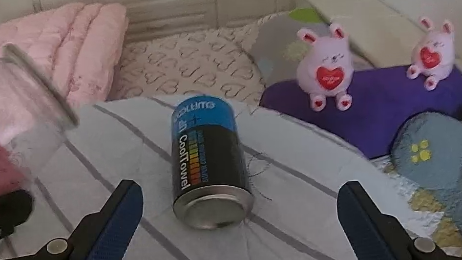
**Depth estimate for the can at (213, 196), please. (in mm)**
209 mm

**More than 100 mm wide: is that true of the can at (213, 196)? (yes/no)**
no

